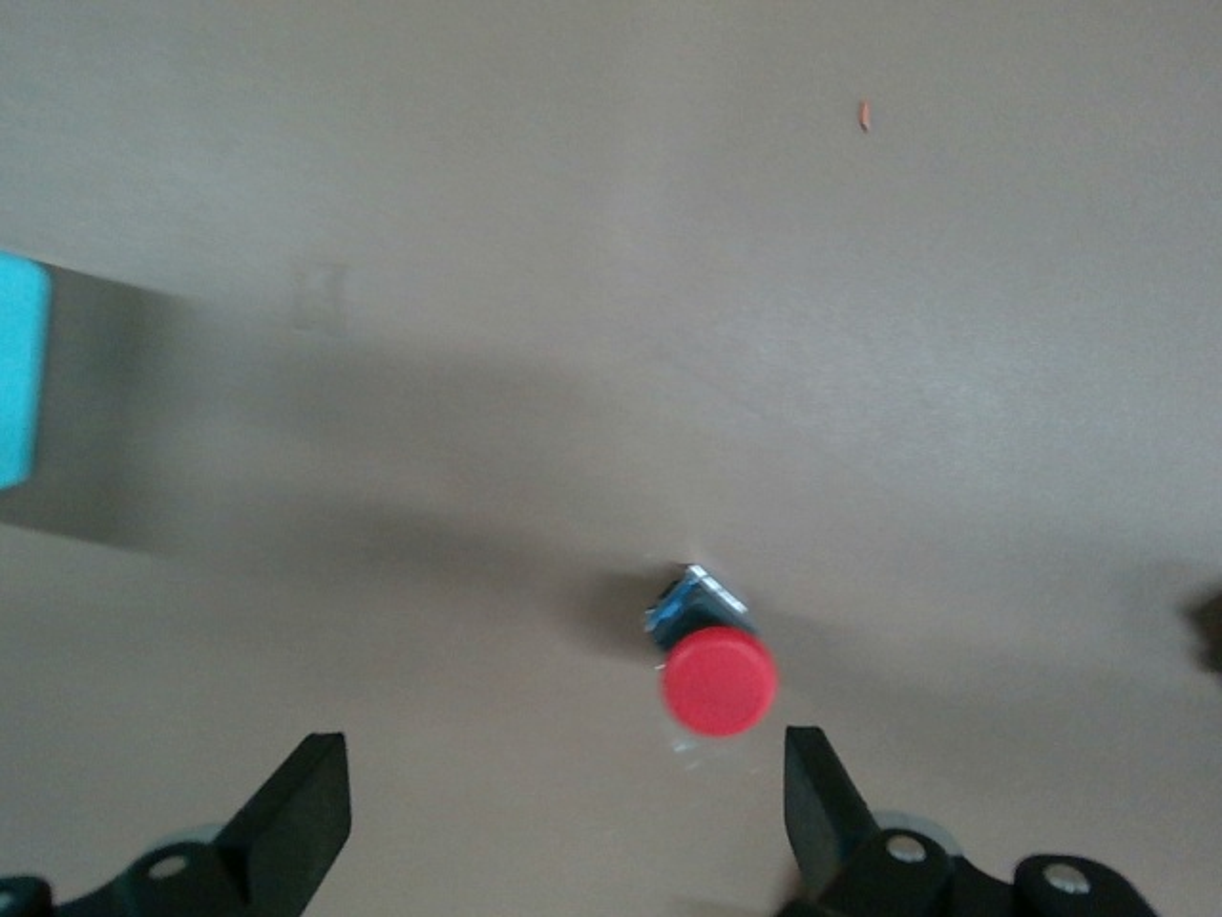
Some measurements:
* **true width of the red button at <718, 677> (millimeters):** 38
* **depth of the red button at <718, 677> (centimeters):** 25
